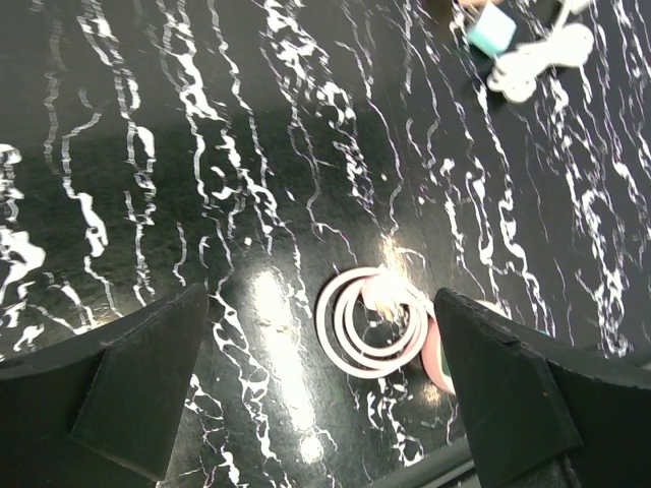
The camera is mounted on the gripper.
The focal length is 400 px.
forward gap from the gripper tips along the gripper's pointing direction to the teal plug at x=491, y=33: 0.39 m
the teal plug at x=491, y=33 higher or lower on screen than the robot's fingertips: higher
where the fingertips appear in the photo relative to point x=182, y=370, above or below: above
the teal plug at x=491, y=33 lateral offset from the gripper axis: 0.18 m right
